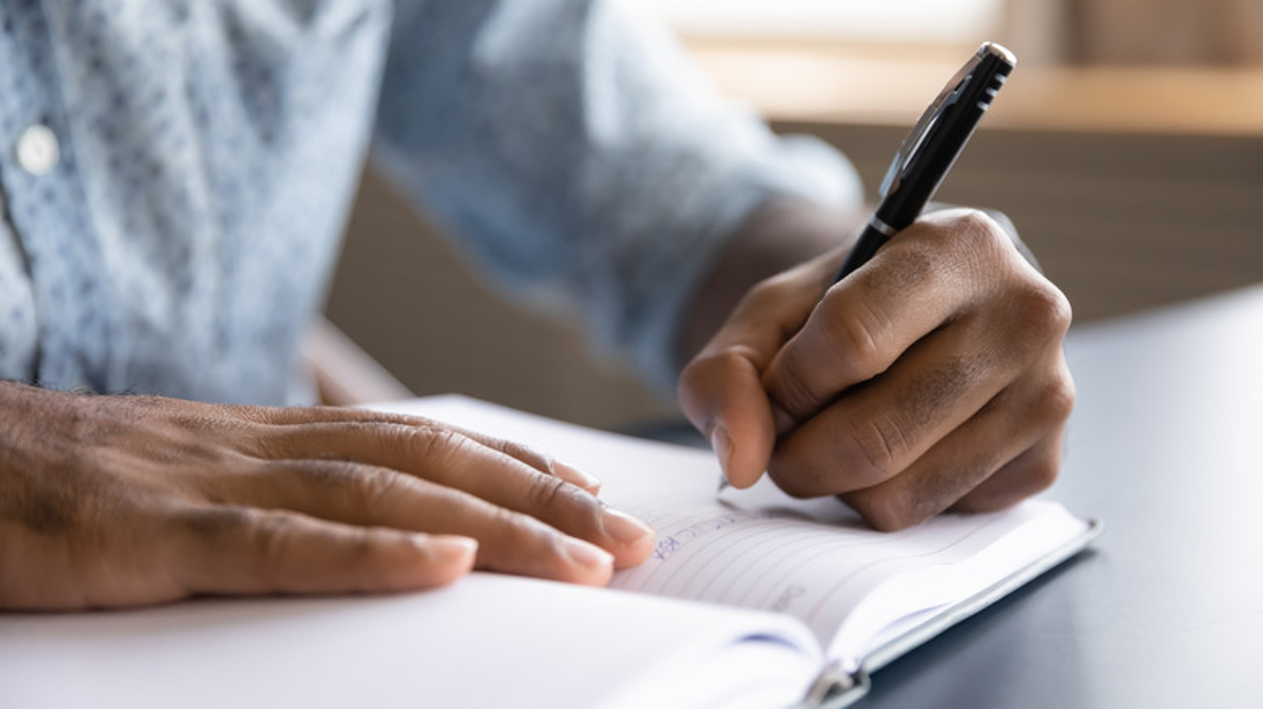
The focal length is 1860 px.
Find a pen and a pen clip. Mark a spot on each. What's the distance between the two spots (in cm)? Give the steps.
Pen: at (930, 156), depth ≈ 45.0 cm
Pen clip: at (927, 125), depth ≈ 45.1 cm
Gap across the image ≈ 0.8 cm
Depth gap = 45.1 - 45.0 = 0.1 cm
Total distance = √(gap across the image² + depth gap²) = √(0.8² + 0.1²) = 0.8 cm
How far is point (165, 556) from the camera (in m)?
0.376
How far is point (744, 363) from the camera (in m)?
0.451
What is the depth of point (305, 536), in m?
0.373
